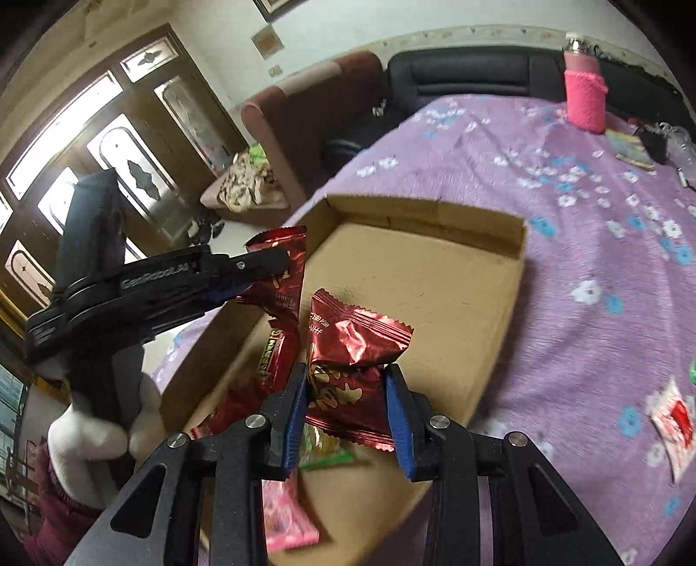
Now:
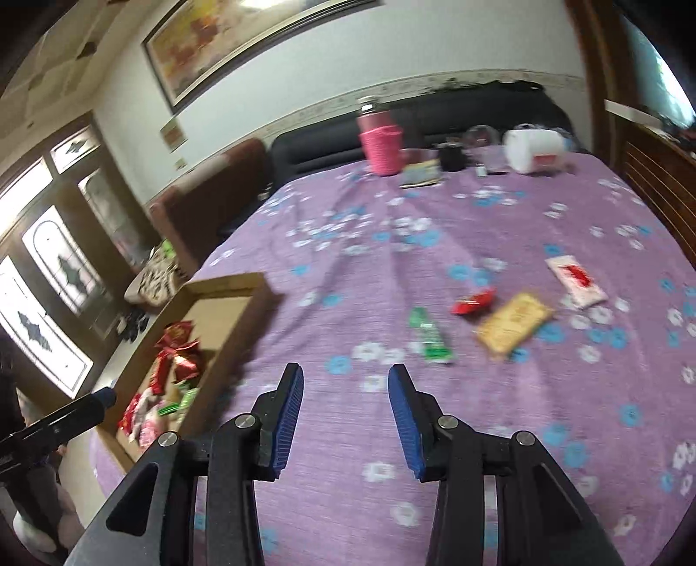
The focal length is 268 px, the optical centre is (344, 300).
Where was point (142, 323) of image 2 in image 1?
[216, 228]
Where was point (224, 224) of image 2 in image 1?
[330, 134]
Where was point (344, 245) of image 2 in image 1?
[598, 213]
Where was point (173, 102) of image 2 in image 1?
[269, 10]
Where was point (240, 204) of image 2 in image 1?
[349, 116]
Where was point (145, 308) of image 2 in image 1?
[223, 213]
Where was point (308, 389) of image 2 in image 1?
[596, 457]
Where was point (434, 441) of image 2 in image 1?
on the gripper
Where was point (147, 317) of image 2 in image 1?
[222, 222]
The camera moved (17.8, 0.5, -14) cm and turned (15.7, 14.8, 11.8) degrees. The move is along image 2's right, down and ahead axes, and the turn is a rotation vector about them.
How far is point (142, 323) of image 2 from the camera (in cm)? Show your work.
Match in image 1: (216, 228)
Lens distortion: too large to triangulate
Estimated depth ≈ 224.7 cm
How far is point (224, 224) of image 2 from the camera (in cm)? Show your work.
Match in image 1: (330, 134)
Lens distortion: too large to triangulate
Estimated depth ≈ 145.4 cm
